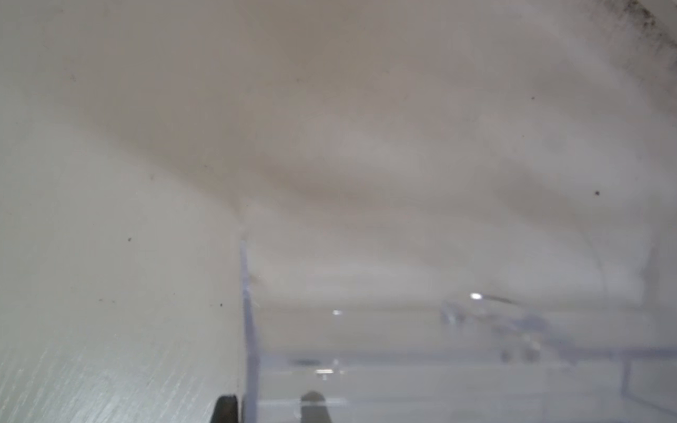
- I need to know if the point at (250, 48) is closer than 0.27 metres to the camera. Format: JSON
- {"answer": true}
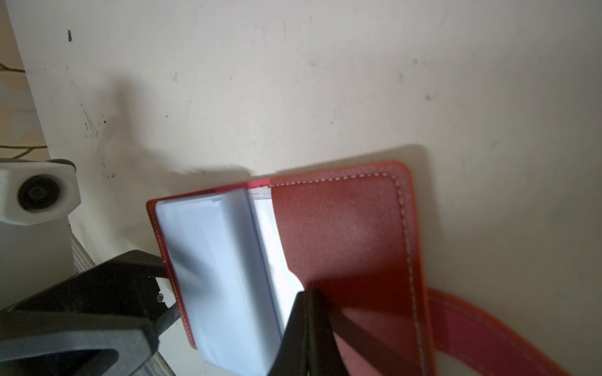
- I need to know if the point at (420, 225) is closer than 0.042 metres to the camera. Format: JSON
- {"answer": false}
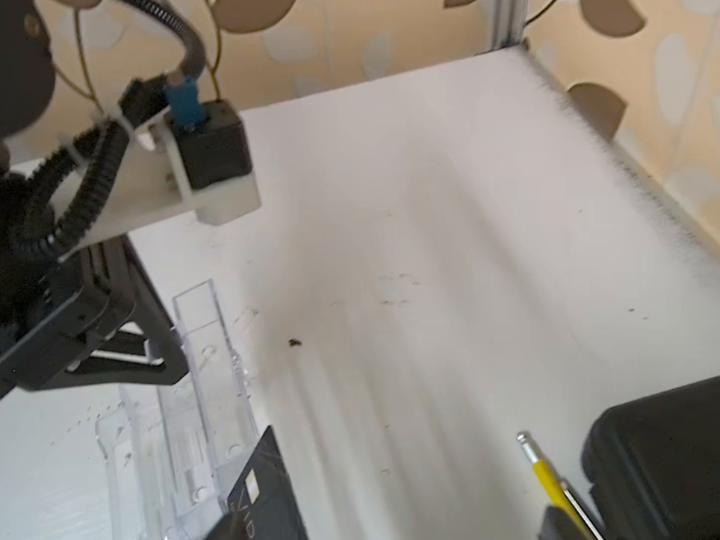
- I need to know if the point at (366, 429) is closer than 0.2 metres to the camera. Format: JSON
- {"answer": false}
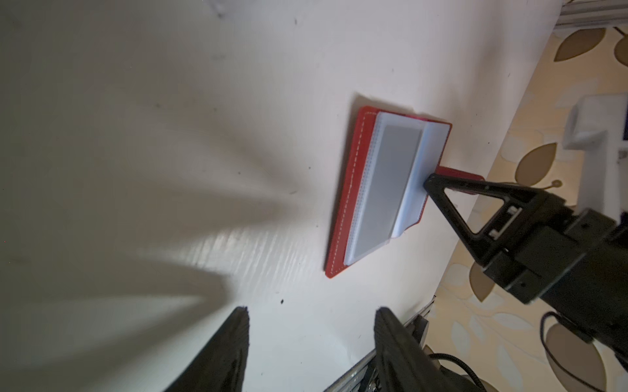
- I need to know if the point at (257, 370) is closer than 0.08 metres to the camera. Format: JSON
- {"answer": false}
